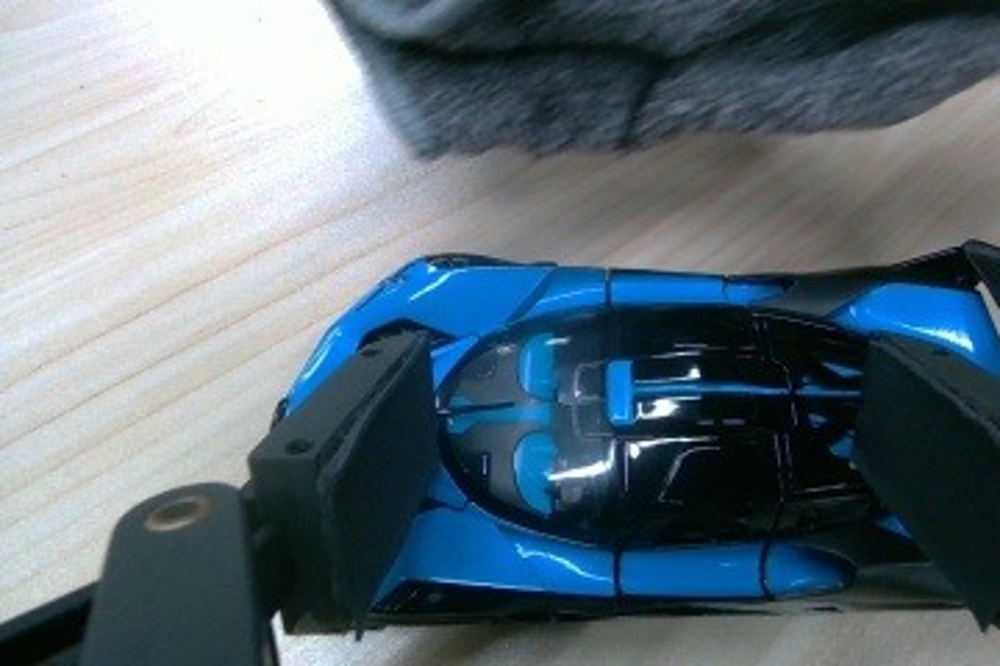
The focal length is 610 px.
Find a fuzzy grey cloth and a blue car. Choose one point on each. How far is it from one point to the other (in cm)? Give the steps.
Fuzzy grey cloth: pixel (545, 76), depth ≈ 11.6 cm
Blue car: pixel (648, 489), depth ≈ 8.5 cm
Difference in the image plane ≈ 7.4 cm
Depth difference = 11.6 − 8.5 = 3.1 cm
Total distance = √(difference in the image plane² + depth difference²) = √(7.4² + 3.1²) = 8.0 cm
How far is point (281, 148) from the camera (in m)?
0.160
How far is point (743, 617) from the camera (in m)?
0.116
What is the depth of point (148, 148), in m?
0.155
